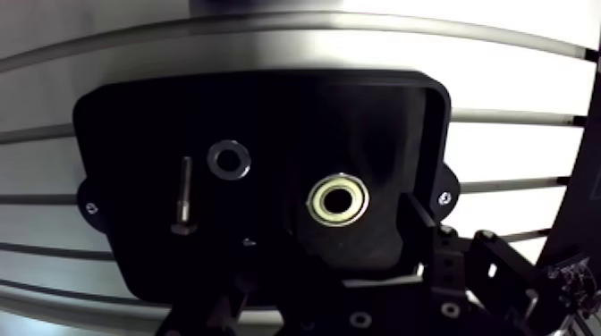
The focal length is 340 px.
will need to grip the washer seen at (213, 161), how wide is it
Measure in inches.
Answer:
Roughly 1 in.
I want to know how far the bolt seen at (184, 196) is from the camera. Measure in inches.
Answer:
The bolt seen at (184, 196) sits about 7 in away.
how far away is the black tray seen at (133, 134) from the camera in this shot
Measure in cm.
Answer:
Roughly 18 cm.
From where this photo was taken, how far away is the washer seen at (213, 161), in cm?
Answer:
I'd say 18 cm.
